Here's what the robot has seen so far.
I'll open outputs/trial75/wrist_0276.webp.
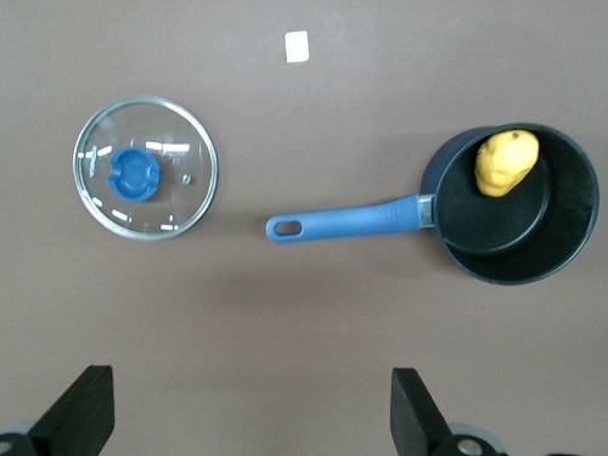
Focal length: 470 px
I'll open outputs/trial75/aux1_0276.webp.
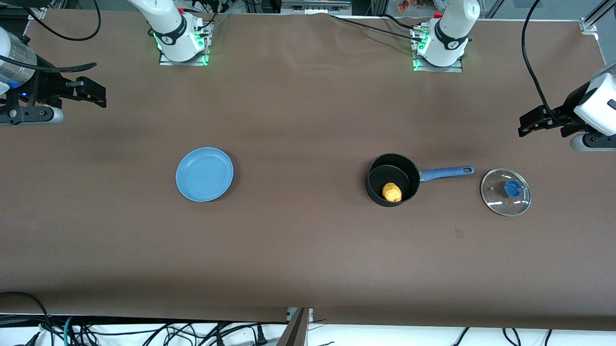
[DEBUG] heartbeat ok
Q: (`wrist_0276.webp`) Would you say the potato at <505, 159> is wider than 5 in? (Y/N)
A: N.
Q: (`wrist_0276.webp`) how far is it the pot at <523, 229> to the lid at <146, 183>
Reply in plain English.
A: About 17.5 in, straight-line.
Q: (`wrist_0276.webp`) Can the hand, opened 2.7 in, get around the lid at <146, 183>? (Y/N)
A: N.
